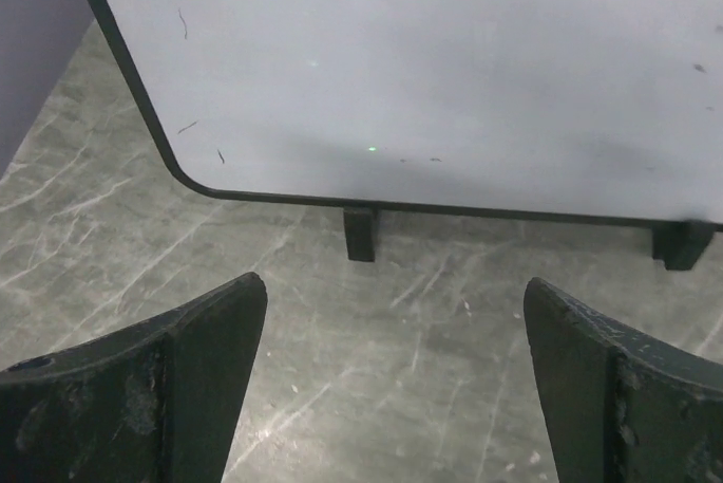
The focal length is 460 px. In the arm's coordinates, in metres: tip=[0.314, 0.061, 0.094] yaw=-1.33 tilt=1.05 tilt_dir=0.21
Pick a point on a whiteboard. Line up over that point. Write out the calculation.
Whiteboard: at (601, 96)
Spot straight below the gripper: (391, 292)
Offset right in the picture ≈ 0.076 m
Offset up in the picture ≈ 0.070 m
Picture right, in the arm's axes = (cos(yaw), sin(yaw)) = (cos(-1.33), sin(-1.33)) = (0.238, -0.971)
Picture up, in the arm's axes = (-sin(yaw), cos(yaw)) = (0.971, 0.238)
Move = offset right · picture right + offset up · picture up = 0.076 · (0.238, -0.971) + 0.070 · (0.971, 0.238) = (0.086, -0.057) m
Goal = tip + move = (0.314, 0.061) + (0.086, -0.057) = (0.400, 0.004) m
Distance to move = √(0.086² + (-0.057)²) = 0.103 m
Already lined up (within 0.02 m)? 0.103 ≥ 0.02, so no
